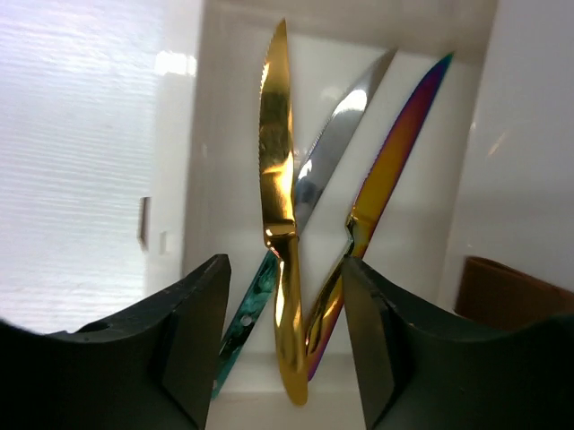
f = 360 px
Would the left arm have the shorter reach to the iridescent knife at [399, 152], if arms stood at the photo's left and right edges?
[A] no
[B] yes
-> [A] no
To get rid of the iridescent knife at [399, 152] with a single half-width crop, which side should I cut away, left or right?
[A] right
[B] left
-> [A] right
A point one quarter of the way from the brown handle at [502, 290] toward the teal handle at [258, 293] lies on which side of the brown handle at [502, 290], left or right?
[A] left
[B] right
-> [A] left
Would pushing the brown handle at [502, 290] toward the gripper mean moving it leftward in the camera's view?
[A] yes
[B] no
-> [A] yes
